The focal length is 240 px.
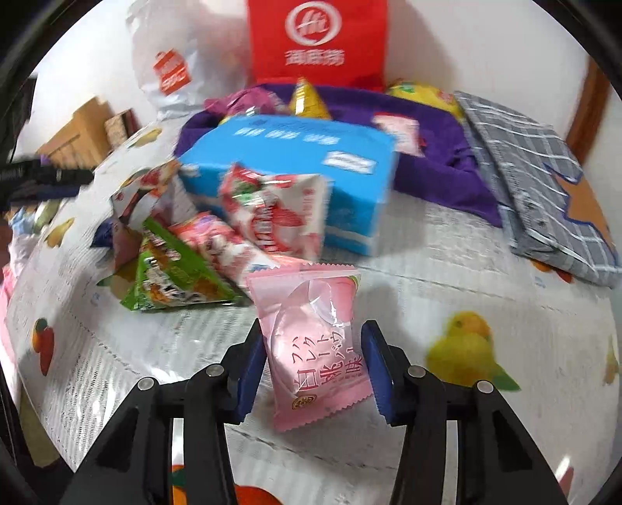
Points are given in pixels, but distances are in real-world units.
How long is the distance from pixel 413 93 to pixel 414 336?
0.372 metres

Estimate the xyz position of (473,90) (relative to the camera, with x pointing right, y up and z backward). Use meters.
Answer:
(0.312, 0.344, -0.301)

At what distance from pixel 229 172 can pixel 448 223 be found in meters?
0.173

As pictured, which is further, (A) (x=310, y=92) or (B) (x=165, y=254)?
(A) (x=310, y=92)

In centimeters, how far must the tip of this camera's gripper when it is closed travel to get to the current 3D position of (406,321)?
5.4

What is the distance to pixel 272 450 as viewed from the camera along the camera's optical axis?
9.1cm

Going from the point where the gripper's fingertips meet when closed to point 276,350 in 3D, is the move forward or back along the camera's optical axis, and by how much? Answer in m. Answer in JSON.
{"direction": "back", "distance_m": 0.035}

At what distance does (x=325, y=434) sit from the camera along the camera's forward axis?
0.095m

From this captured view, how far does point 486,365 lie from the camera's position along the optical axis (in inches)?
4.40

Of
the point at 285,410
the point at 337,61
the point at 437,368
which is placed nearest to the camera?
the point at 285,410

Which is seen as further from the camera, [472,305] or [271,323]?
[472,305]

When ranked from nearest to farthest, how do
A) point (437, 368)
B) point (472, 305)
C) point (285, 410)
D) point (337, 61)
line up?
point (285, 410) < point (437, 368) < point (472, 305) < point (337, 61)

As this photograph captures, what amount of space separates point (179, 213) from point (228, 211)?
52 mm

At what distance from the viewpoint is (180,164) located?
144 millimetres

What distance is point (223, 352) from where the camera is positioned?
0.122 metres

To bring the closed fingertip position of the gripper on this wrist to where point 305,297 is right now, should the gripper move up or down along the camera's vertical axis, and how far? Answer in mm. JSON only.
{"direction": "up", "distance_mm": 23}

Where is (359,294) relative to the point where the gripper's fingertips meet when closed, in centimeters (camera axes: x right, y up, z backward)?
(2.6, 1.8, -1.6)

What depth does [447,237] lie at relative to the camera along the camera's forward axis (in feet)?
0.560

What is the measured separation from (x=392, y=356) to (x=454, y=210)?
167 millimetres

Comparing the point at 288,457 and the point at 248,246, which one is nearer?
the point at 288,457

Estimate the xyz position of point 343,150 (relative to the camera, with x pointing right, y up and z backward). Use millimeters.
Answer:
(17, 69, -133)

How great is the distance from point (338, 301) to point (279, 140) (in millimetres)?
113

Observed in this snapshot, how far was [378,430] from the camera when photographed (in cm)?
9.5

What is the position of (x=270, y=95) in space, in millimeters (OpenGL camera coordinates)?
(-52, 196, -225)

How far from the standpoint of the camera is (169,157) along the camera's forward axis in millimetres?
262

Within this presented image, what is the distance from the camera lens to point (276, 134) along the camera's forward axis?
147 mm

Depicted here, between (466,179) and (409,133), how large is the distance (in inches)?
3.83
